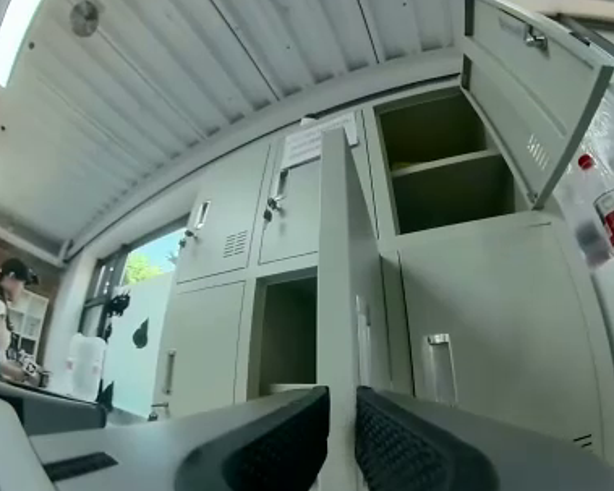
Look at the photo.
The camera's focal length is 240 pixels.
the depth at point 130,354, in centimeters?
About 196.6 cm.
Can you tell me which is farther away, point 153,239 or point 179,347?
Point 153,239.
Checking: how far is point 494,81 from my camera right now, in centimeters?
About 34.8 cm.
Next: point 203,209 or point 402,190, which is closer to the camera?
Point 402,190.
